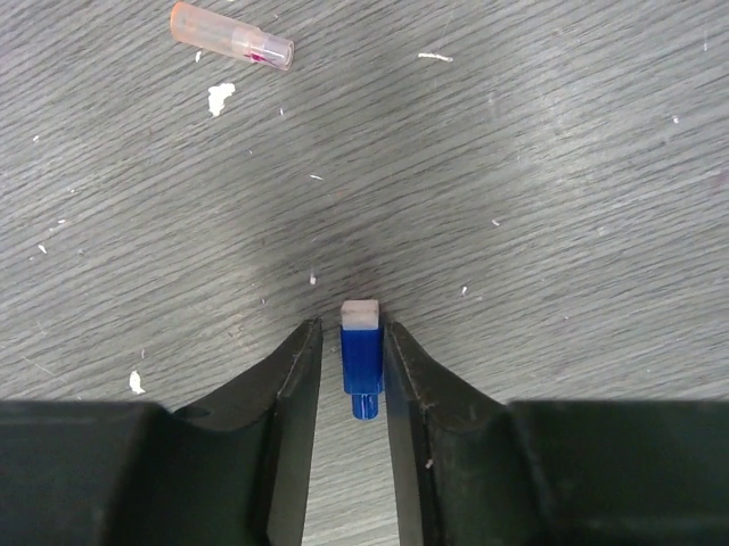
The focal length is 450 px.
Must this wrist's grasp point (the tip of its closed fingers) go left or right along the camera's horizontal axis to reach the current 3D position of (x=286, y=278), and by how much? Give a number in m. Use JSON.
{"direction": "left", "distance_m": 0.022}

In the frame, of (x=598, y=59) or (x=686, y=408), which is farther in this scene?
(x=598, y=59)

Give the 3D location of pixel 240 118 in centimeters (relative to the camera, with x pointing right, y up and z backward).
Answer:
(-3.6, 4.9, -13.6)

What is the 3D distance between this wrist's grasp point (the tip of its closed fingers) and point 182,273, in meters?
0.061

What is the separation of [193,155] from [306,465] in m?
0.098

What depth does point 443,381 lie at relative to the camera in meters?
0.093

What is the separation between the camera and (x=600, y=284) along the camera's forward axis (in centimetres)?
14.0

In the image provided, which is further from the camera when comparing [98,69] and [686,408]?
[98,69]

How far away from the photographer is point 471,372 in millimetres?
152

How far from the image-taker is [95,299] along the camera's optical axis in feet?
0.515

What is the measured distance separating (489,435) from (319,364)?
0.099 m

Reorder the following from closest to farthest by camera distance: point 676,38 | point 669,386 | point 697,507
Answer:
point 697,507
point 676,38
point 669,386

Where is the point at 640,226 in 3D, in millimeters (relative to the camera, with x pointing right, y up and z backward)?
(85, 16, -134)

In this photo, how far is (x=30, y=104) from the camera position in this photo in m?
0.140

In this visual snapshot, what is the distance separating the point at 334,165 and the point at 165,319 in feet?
0.263

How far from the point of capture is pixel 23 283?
158mm

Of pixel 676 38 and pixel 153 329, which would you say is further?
pixel 153 329

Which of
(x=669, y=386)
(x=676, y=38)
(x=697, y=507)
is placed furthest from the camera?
(x=669, y=386)

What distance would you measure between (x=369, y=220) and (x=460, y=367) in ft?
0.193

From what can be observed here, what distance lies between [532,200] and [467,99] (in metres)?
0.036

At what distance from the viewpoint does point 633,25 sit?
0.120 metres

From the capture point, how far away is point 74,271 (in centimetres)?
15.5

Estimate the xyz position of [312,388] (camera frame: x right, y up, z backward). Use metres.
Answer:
(-0.012, -0.029, -0.119)

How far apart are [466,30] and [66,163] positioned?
0.131 meters

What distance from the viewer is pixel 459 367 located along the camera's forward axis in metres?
0.152

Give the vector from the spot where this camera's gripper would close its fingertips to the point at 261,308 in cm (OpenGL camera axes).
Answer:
(-3.1, 0.7, -0.3)

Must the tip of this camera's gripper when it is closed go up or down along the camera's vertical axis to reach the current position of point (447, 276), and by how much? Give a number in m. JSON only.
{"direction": "up", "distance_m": 0.018}
